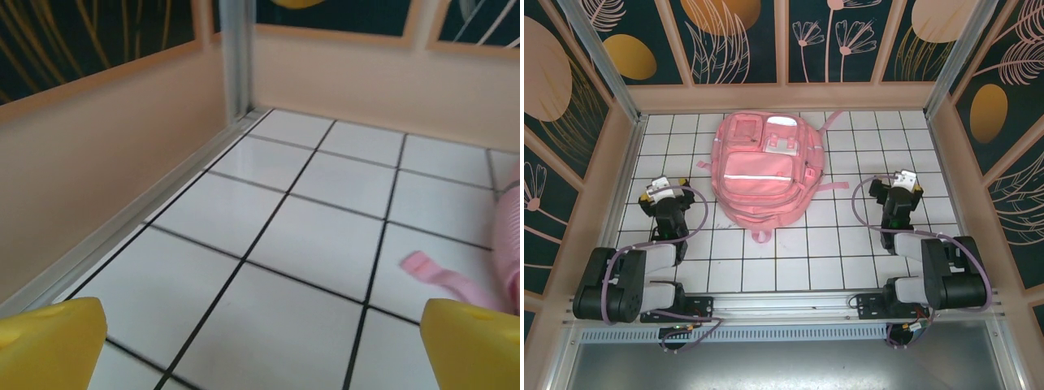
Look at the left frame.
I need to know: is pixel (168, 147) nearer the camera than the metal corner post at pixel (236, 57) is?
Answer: Yes.
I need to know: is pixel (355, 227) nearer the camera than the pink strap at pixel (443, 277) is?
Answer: No.
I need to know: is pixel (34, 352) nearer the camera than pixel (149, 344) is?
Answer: Yes.
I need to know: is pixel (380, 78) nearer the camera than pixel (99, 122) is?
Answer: No.
